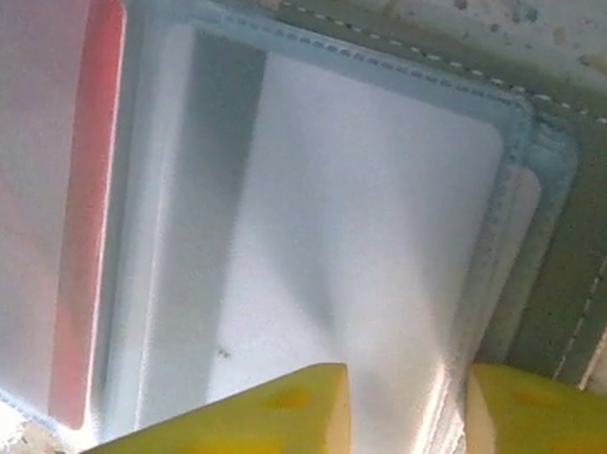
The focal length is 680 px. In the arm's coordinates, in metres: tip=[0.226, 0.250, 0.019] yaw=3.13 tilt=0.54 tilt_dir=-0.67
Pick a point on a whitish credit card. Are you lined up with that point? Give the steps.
Whitish credit card: at (343, 227)
Going straight down, the gripper lands at: (418, 386)
Gap right in the picture ≈ -0.010 m
Gap up in the picture ≈ 0.023 m
Picture right, in the arm's axes = (cos(yaw), sin(yaw)) = (cos(3.13), sin(3.13)) = (-1.000, 0.012)
Picture up, in the arm's axes = (-sin(yaw), cos(yaw)) = (-0.012, -1.000)
Move = gap right × picture right + gap up × picture up = -0.010 × (-1.000, 0.012) + 0.023 × (-0.012, -1.000) = (0.010, -0.023) m
Target = tip + move = (0.226, 0.250) + (0.010, -0.023) = (0.236, 0.227) m
Length of the move = √(0.010² + (-0.023)²) = 0.025 m
Lined up (within 0.02 m)? 0.025 ≥ 0.02, so no
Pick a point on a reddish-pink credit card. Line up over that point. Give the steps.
Reddish-pink credit card: at (35, 195)
Going straight down, the gripper lands at: (418, 386)
Gap right in the picture ≈ -0.072 m
Gap up in the picture ≈ 0.023 m
Picture right, in the arm's axes = (cos(yaw), sin(yaw)) = (cos(3.13), sin(3.13)) = (-1.000, 0.012)
Picture up, in the arm's axes = (-sin(yaw), cos(yaw)) = (-0.012, -1.000)
Move = gap right × picture right + gap up × picture up = -0.072 × (-1.000, 0.012) + 0.023 × (-0.012, -1.000) = (0.072, -0.024) m
Target = tip + move = (0.226, 0.250) + (0.072, -0.024) = (0.298, 0.226) m
Length of the move = √(0.072² + (-0.024)²) = 0.076 m
Lined up before moving (within 0.02 m)? 0.076 ≥ 0.02, so no
